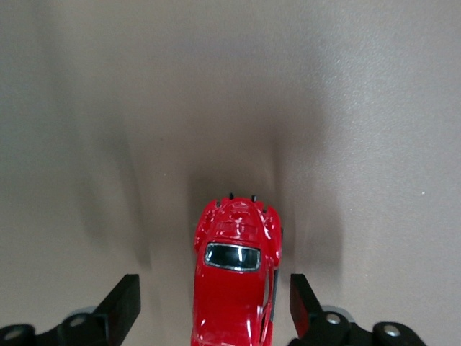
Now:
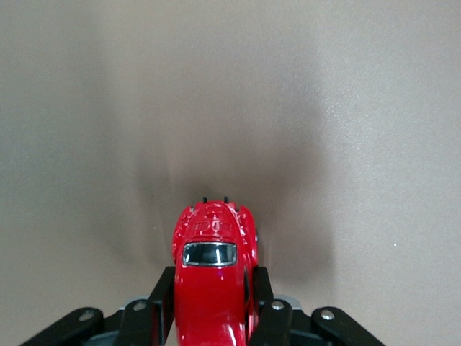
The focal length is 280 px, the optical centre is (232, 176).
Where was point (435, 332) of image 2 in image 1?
[441, 264]
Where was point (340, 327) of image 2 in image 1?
on the gripper
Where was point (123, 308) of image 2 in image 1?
on the gripper
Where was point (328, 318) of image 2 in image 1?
on the gripper
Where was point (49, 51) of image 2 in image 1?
out of view
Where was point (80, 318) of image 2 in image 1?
on the gripper
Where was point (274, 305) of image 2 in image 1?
on the gripper
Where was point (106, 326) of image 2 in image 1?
on the gripper
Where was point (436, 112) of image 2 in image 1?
out of view
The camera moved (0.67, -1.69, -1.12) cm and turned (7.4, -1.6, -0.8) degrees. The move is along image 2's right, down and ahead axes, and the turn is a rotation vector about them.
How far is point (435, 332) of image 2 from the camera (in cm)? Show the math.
In image 1: (441, 264)
Lens distortion: small
With the camera's turn undone = (441, 264) rotated by (-7.4, 1.6, 0.8) degrees = (463, 311)
Disparity in x = 463 − 435 = 28 px
Pixels from centre = 463 − 232 = 231 px
Depth = (focal length × move right − pixels from centre × move ahead) ÷ disparity = (280 × 0.67 − 231 × (-1.12)) ÷ 28 = (187.6 − (-258.72)) ÷ 28 = 446.32 ÷ 28 = 15.9 cm
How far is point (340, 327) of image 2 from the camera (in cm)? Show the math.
In image 1: it moves with the camera, so can't triangulate
Estimated depth ≈ 9.9 cm
